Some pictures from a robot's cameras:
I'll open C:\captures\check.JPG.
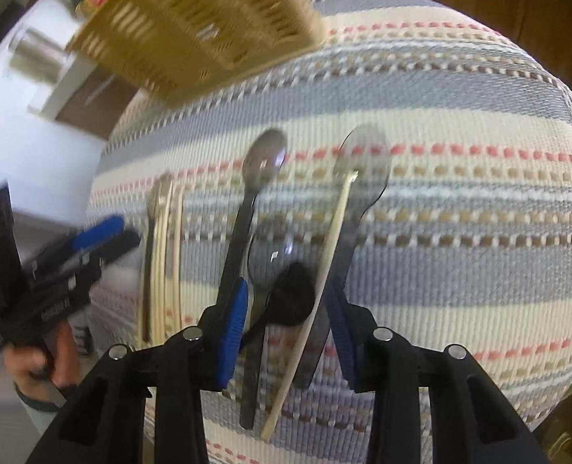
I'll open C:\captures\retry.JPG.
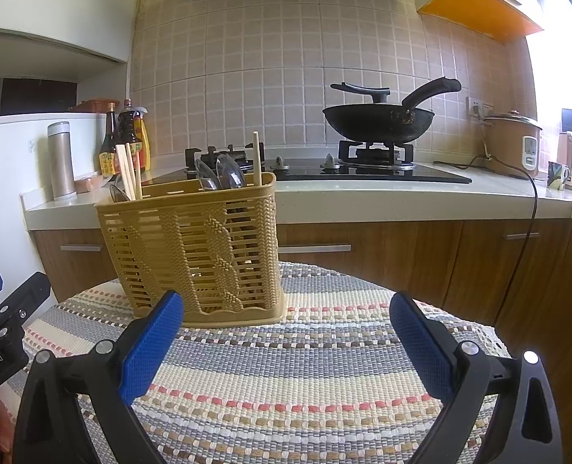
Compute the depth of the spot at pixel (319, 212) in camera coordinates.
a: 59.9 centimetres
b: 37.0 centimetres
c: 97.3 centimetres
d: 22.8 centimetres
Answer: b
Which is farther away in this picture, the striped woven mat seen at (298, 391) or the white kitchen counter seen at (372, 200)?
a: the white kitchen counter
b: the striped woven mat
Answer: a
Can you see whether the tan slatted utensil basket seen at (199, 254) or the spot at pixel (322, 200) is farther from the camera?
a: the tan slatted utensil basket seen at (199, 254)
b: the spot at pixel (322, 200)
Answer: b
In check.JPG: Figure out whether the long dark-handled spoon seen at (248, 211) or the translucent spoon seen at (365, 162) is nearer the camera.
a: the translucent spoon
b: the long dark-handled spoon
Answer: a
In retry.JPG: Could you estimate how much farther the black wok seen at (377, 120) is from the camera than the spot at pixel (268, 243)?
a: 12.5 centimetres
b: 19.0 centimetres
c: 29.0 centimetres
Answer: c
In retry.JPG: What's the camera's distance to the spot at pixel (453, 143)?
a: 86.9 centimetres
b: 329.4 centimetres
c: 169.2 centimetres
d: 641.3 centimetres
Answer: a
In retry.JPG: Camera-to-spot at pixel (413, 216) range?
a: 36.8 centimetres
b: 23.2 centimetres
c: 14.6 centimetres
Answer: a
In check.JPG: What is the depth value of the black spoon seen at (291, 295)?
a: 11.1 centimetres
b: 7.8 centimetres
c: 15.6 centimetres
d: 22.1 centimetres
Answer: c
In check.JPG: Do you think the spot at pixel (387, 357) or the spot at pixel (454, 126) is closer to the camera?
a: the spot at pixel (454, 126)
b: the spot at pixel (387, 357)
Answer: b
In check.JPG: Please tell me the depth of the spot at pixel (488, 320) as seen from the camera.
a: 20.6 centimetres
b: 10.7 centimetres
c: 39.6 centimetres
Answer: b
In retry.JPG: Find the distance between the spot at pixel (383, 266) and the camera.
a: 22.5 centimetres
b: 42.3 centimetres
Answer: b
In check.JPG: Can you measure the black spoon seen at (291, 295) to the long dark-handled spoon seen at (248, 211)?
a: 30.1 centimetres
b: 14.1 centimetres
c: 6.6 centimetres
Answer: c
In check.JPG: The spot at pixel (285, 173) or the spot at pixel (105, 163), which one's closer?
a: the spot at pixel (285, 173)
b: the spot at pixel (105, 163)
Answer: a
